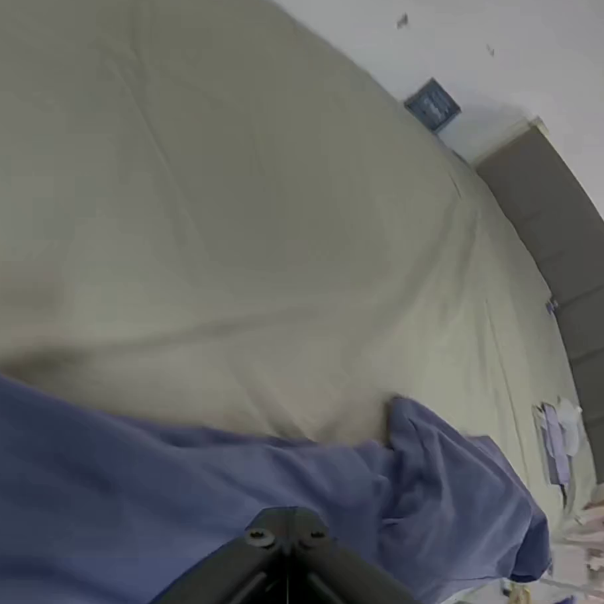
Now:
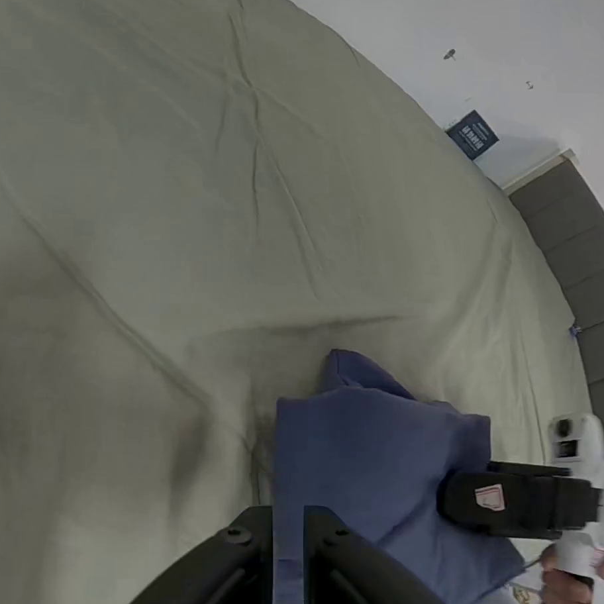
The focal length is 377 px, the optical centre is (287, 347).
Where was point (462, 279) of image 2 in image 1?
[413, 258]
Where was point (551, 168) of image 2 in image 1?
[518, 137]
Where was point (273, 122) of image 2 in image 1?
[167, 100]
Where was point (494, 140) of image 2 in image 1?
[456, 110]
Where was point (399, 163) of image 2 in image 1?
[336, 135]
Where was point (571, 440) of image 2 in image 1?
moved
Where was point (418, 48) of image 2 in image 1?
[369, 20]
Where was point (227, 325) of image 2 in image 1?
[68, 345]
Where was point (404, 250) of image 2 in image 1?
[334, 229]
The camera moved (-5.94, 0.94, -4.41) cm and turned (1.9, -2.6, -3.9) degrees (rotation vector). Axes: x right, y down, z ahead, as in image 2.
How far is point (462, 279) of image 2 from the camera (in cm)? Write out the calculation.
Same point in image 1: (413, 258)
Lens distortion: too large to triangulate
Depth ≈ 47.0 cm
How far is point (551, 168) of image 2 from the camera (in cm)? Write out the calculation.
Same point in image 1: (518, 137)
Lens distortion: too large to triangulate
Depth ≈ 106.4 cm
